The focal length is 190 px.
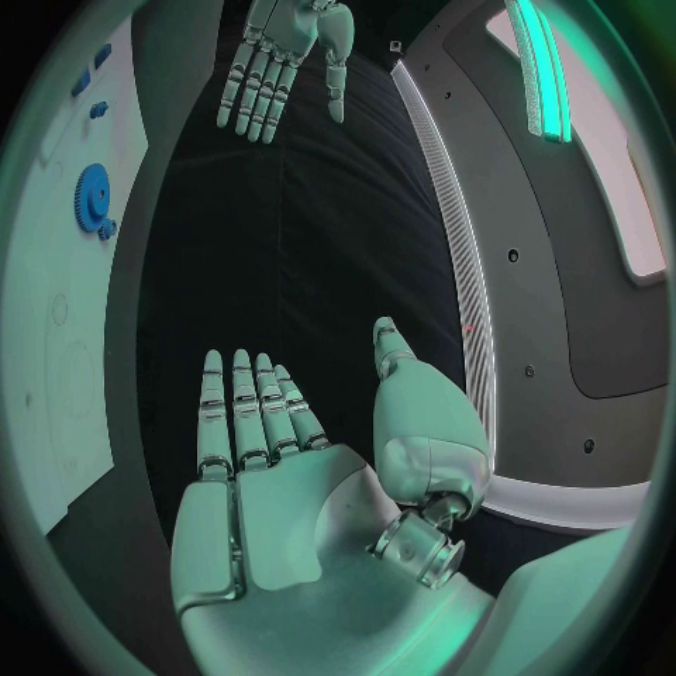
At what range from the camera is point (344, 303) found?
78.0cm

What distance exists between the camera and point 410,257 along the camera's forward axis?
103.1 cm

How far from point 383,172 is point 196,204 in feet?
3.599

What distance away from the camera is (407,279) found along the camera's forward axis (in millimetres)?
989

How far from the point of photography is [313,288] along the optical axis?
72.4 cm

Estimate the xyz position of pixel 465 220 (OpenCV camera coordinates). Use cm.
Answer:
(105.0, -74.3, 118.1)

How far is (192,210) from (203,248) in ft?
0.470

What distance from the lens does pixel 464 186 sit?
1.182 m

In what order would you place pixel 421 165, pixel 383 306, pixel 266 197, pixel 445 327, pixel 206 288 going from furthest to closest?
pixel 421 165, pixel 445 327, pixel 383 306, pixel 266 197, pixel 206 288

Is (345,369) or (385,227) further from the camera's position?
(385,227)

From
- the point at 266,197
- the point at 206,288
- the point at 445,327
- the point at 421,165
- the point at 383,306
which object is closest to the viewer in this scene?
the point at 206,288

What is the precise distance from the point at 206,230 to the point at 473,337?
1.562 metres

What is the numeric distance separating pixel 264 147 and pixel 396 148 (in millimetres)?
1125

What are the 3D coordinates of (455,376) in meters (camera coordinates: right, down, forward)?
(0.820, 0.208, 1.107)

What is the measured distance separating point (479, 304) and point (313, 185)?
123.1 cm

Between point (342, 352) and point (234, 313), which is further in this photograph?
point (342, 352)

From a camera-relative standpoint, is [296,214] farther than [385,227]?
No

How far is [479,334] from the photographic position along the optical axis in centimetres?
108.0

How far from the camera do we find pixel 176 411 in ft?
1.488

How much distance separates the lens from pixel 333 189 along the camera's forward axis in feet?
2.722

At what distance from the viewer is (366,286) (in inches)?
33.34

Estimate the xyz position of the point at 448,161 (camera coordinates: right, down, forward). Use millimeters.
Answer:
(1070, -1304, 1273)

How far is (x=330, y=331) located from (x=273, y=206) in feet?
1.536
